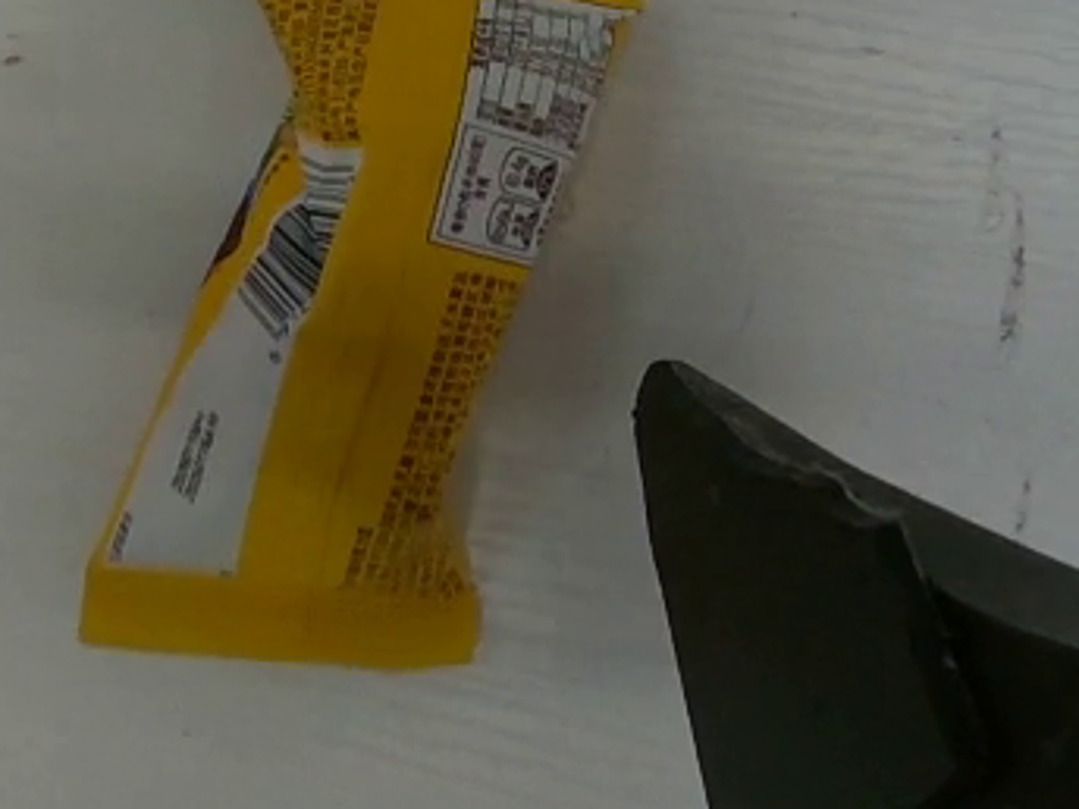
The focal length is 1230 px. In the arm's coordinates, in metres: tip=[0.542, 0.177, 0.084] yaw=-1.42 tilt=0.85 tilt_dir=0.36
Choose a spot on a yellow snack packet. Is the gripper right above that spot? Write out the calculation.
Yellow snack packet: pixel (283, 525)
Spot straight below the gripper: (355, 359)
Error right in the picture ≈ -0.012 m
Error up in the picture ≈ -0.026 m
Picture right, in the arm's axes = (cos(yaw), sin(yaw)) = (cos(-1.42), sin(-1.42)) = (0.150, -0.989)
Picture up, in the arm's axes = (-sin(yaw), cos(yaw)) = (0.989, 0.150)
Move = error right * picture right + error up * picture up = -0.012 * (0.150, -0.989) + (-0.026) * (0.989, 0.150) = (-0.028, 0.008) m
Goal = tip + move = (0.542, 0.177) + (-0.028, 0.008) = (0.514, 0.185) m
Distance to move = sqrt((-0.028)^2 + 0.008^2) = 0.029 m
Lined up (within 0.02 m)? 0.029 >= 0.02, so no
